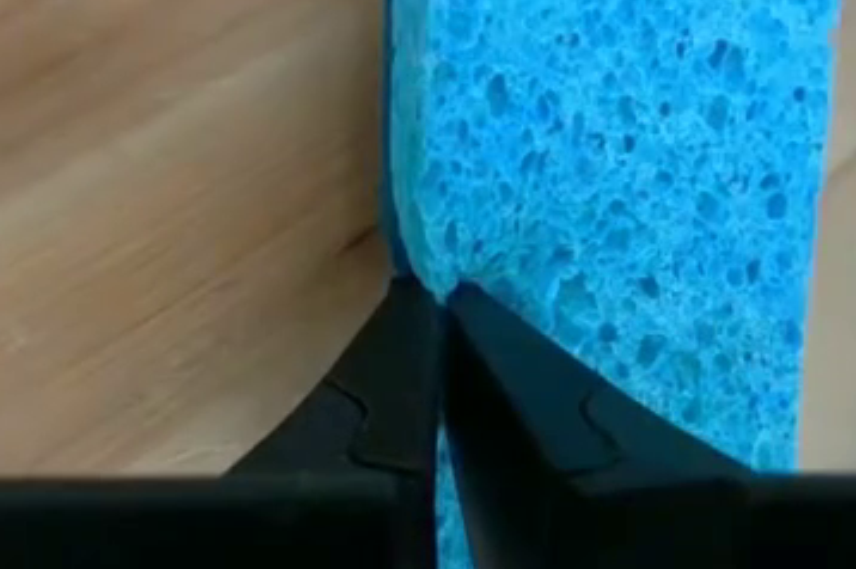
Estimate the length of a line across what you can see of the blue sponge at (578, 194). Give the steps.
True span ≈ 6.1 cm
Edge pixels: (387, 177), (813, 216)
Span in the image = sqrt((813 - 387)^2 + (216 - 177)^2) = 428 px
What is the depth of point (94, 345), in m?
0.109
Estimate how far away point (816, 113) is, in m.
0.108
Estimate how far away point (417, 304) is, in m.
0.094
